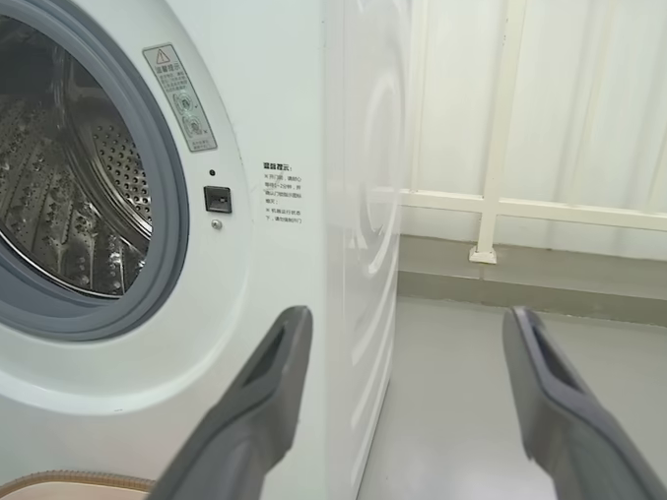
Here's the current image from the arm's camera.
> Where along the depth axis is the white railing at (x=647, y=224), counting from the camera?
108.3 centimeters
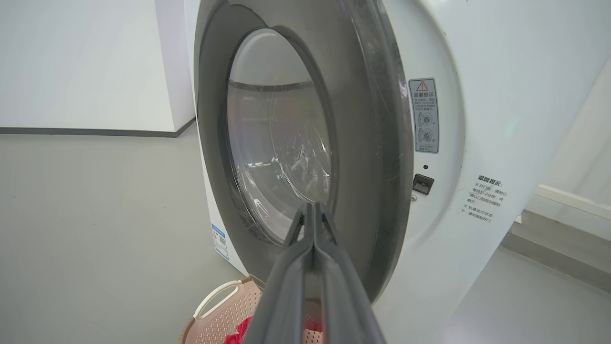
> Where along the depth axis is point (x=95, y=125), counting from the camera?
130.7 centimeters
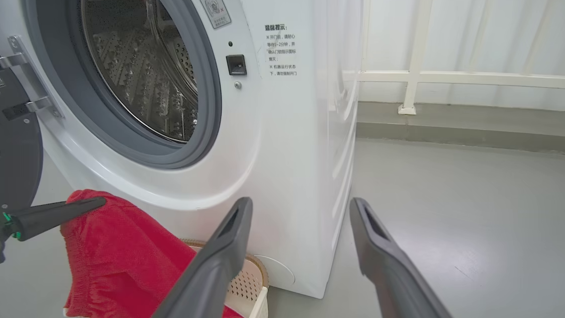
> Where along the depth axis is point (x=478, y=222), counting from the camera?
60.5 centimeters
